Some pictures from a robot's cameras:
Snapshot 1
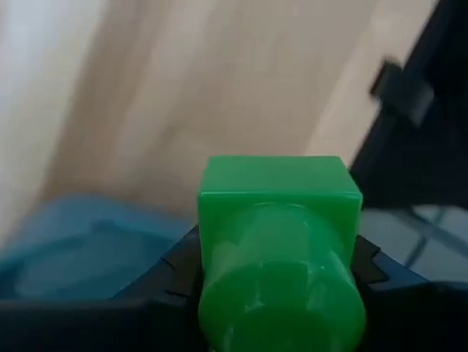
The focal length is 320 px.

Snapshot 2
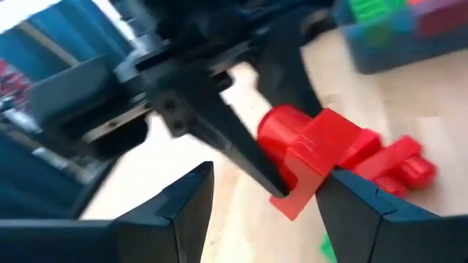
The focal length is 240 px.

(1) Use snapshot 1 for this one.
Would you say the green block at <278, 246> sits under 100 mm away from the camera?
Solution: yes
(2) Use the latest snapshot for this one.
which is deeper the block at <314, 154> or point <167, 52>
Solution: point <167, 52>
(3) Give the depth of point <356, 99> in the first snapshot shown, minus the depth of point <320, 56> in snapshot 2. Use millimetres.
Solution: -232 mm
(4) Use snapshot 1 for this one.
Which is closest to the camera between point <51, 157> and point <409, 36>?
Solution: point <51, 157>
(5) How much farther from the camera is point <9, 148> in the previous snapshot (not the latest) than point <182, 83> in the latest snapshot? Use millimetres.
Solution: 39 mm
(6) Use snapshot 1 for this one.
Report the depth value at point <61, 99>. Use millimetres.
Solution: 148 mm
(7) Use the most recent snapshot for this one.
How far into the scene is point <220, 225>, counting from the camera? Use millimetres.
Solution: 299 mm
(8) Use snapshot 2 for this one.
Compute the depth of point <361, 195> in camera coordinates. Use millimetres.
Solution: 69 mm
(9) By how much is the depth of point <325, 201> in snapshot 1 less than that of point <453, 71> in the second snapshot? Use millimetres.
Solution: 223 mm
